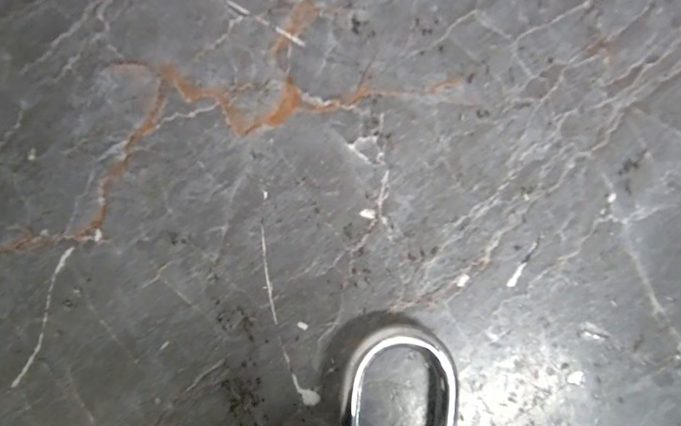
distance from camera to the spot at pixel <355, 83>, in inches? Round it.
4
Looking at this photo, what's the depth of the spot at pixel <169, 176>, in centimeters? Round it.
9
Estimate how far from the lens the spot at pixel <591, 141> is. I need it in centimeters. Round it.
10
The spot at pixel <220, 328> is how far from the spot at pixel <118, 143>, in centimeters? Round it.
4
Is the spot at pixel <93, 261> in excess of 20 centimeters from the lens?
no
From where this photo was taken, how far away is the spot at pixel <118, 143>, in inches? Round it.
4
